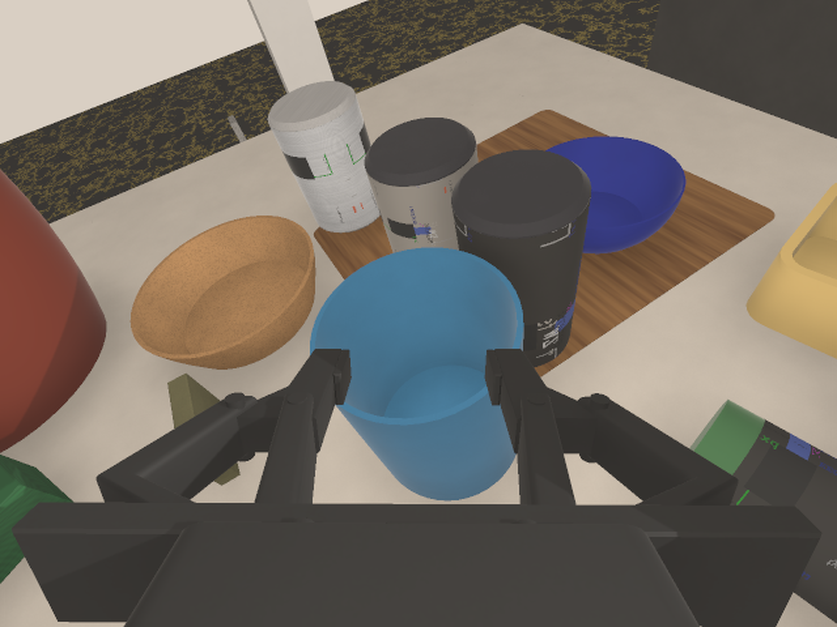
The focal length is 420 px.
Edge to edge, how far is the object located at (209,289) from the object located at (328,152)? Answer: 2.9 cm
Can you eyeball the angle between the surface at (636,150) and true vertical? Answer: 6 deg
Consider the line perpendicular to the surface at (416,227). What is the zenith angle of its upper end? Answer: 90 deg
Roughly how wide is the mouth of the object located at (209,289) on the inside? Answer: 14.3 cm
